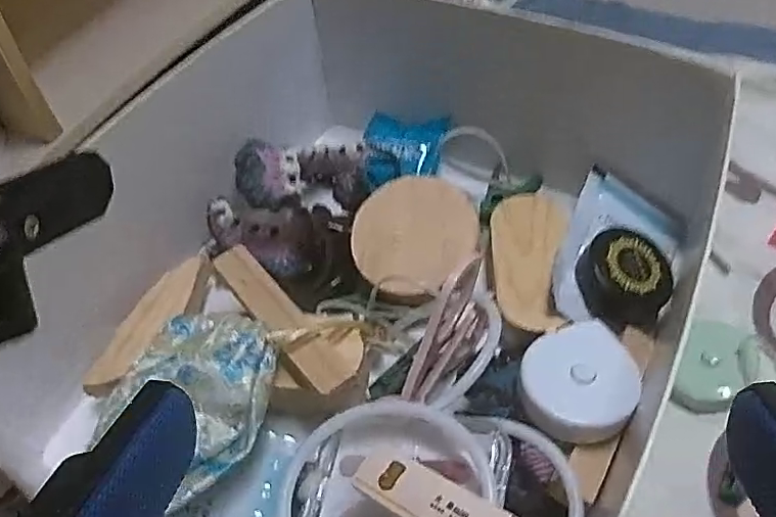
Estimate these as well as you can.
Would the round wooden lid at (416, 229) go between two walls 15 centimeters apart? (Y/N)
Y
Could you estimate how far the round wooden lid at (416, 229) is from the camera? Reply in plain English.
It's 31.9 centimeters away.
